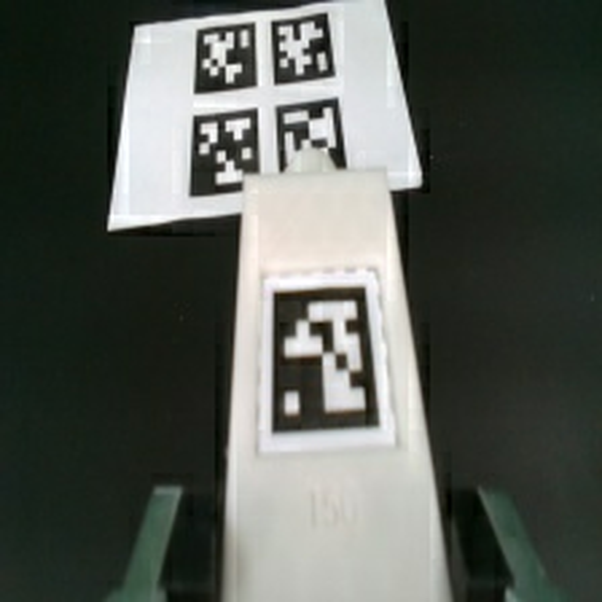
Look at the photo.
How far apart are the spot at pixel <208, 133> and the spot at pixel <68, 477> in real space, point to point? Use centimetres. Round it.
16 cm.

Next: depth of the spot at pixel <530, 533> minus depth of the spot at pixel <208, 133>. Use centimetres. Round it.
-11 cm.

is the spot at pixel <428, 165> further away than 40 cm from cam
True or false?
False.

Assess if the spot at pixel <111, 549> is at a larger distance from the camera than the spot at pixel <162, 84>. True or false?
False.

